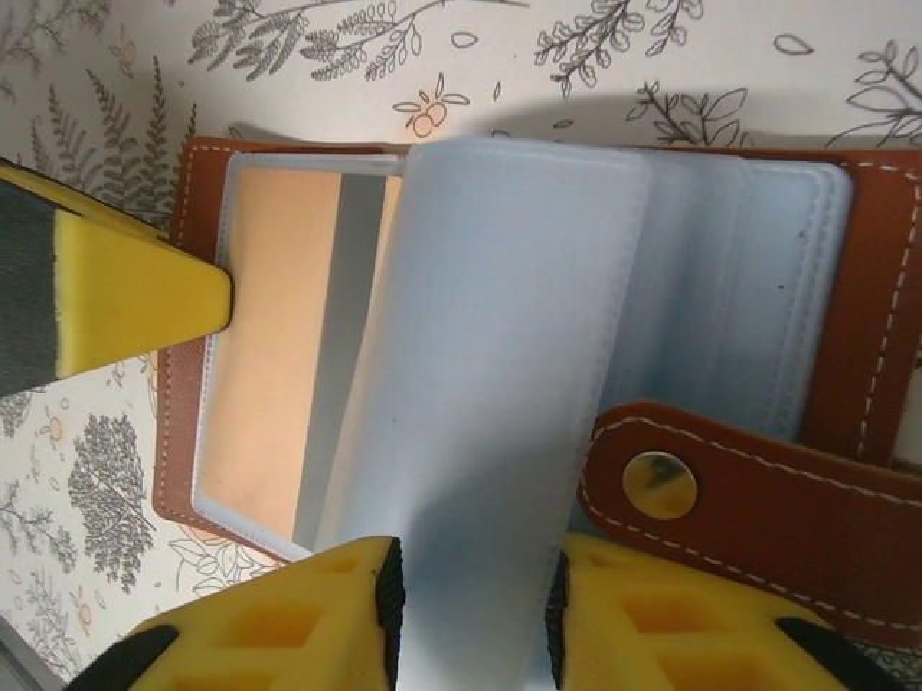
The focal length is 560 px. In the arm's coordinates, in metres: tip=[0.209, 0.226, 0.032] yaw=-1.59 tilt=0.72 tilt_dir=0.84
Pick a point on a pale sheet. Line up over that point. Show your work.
Pale sheet: pixel (490, 362)
Where the gripper would land: (472, 559)
Gap right in the image ≈ 0.006 m
Gap up in the image ≈ 0.033 m
Image right, in the arm's axes = (cos(yaw), sin(yaw)) = (cos(-1.59), sin(-1.59)) = (-0.019, -1.000)
Image up, in the arm's axes = (-sin(yaw), cos(yaw)) = (1.000, -0.019)
Move = gap right · image right + gap up · image up = 0.006 · (-0.019, -1.000) + 0.033 · (1.000, -0.019) = (0.033, -0.007) m
New position = tip + move = (0.209, 0.226) + (0.033, -0.007) = (0.242, 0.219) m
Distance to move = √(0.033² + (-0.007)²) = 0.034 m
Already lined up (within 0.02 m)? 0.034 ≥ 0.02, so no
